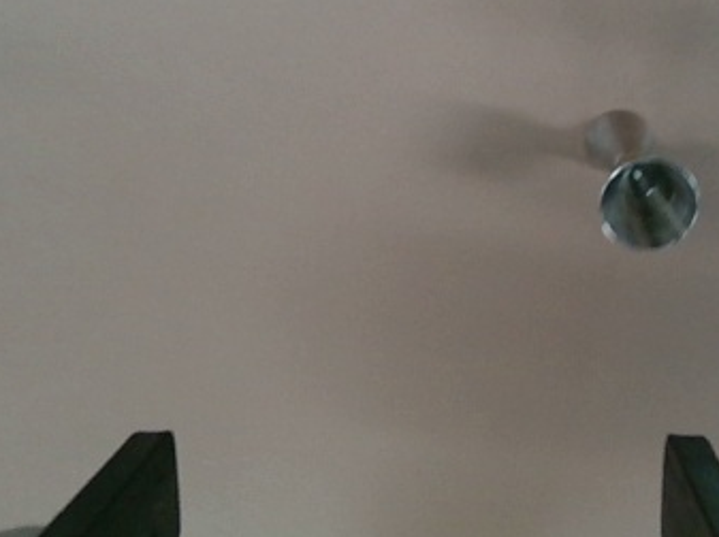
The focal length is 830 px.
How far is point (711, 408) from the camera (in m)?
0.563
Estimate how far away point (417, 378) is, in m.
0.554
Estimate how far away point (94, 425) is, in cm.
56.4
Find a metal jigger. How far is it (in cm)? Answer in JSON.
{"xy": [647, 203], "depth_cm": 39.9}
